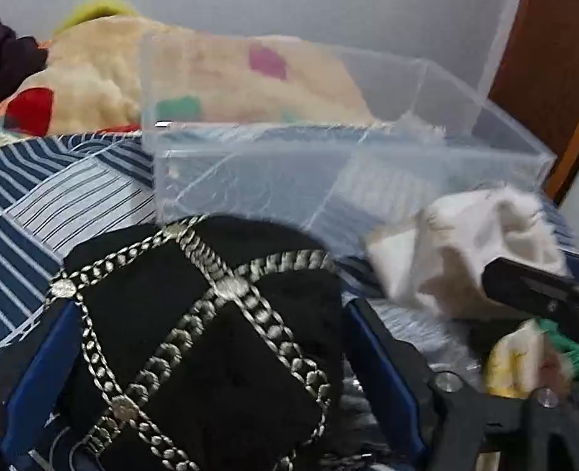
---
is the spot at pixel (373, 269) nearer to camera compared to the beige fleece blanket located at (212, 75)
Yep.
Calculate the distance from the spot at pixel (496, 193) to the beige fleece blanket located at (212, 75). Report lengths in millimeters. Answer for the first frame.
210
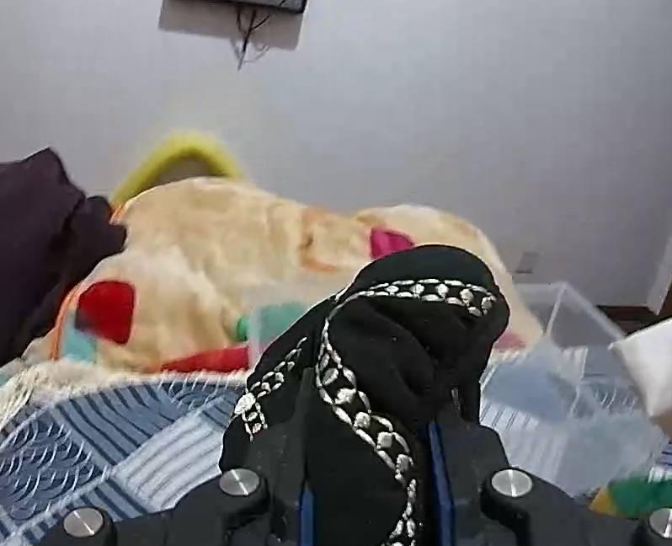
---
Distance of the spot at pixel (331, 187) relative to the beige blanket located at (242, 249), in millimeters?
928
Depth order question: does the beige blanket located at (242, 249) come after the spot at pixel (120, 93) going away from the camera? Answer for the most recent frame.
Nope.
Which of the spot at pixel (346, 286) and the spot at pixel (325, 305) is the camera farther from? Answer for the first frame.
spot at pixel (346, 286)
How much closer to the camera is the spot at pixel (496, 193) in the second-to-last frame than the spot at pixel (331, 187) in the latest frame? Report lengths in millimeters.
1480
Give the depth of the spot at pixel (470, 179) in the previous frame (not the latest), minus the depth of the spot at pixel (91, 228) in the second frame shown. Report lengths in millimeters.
-467
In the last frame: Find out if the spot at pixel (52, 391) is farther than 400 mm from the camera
Nope.
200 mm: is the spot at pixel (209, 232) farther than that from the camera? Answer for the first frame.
Nope.
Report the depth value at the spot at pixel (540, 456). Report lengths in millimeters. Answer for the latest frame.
248
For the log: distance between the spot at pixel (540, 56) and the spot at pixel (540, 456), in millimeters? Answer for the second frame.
1704
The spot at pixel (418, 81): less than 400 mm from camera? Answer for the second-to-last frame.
Yep.
